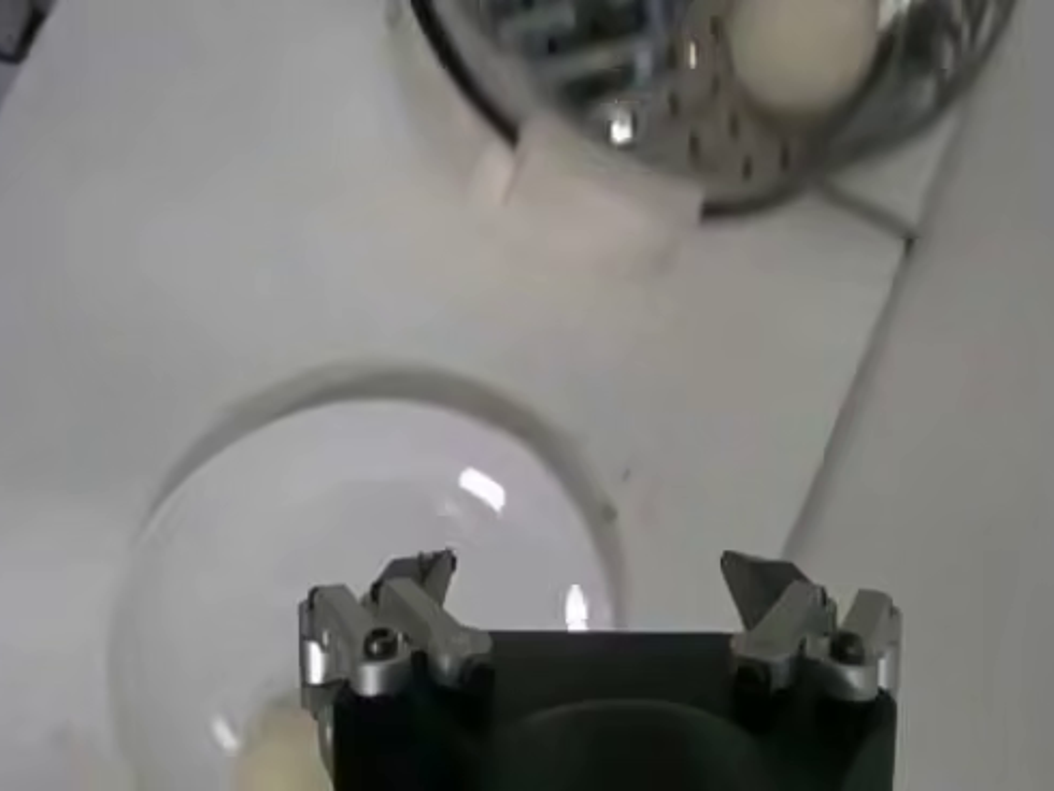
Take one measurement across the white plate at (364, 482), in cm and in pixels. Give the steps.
True size ≈ 29.1 cm
Opposite edges: (110, 663), (554, 477)
Apparent size = √((554 − 110)² + (663 − 477)²) = 481 px
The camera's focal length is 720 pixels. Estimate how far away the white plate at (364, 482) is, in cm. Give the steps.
Distance from the camera = focal length × true size / apparent size = 720 × 29.1 / 481 = 43.6 cm
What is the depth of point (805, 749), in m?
0.134
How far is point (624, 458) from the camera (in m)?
0.518
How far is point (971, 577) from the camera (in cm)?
60.5
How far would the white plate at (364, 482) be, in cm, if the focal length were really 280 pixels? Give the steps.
Distance from the camera = focal length × true size / apparent size = 280 × 29.1 / 481 = 16.9 cm
